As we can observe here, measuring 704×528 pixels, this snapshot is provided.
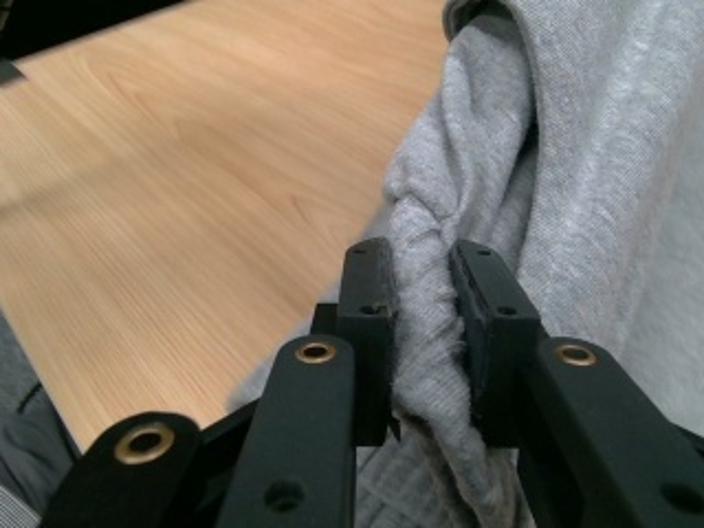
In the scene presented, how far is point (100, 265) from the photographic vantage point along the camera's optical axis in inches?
9.61

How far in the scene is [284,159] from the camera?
289 mm

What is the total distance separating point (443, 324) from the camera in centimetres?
8.8

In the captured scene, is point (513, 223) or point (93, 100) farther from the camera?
point (93, 100)

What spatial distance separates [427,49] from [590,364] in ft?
1.165

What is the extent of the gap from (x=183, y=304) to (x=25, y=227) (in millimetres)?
120

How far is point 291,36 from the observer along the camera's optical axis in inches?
16.14

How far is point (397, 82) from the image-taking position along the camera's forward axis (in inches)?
13.38

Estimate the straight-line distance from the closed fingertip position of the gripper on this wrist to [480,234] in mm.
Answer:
23

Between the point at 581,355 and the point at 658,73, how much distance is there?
5.01 inches

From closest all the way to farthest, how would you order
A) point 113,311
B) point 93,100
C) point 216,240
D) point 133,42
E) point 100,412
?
point 100,412 → point 113,311 → point 216,240 → point 93,100 → point 133,42

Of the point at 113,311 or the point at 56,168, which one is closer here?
the point at 113,311

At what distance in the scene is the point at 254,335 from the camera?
0.205 metres

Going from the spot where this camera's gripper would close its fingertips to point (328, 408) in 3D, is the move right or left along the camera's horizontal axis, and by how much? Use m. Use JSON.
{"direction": "left", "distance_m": 0.018}

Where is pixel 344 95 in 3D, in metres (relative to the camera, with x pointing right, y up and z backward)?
(-0.005, 0.117, -0.334)

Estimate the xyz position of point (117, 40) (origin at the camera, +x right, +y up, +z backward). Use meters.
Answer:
(-0.208, 0.199, -0.436)

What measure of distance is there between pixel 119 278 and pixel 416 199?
7.11 inches

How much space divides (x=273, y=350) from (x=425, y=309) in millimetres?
120

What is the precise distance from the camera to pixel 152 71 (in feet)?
1.267

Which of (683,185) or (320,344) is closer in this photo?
(320,344)

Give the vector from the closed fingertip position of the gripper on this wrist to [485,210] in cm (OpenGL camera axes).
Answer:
(1.8, 2.0, -0.6)

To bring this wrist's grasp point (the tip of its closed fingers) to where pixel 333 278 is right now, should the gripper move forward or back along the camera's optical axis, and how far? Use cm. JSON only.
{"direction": "forward", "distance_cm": 11.0}

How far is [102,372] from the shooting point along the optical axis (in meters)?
0.201

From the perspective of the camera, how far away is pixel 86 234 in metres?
0.261

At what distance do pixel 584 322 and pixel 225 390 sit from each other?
0.446ft

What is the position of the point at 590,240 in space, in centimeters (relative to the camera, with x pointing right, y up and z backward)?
(5.9, 0.6, -11.4)

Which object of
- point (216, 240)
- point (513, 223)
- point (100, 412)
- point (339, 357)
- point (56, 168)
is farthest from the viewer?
point (56, 168)
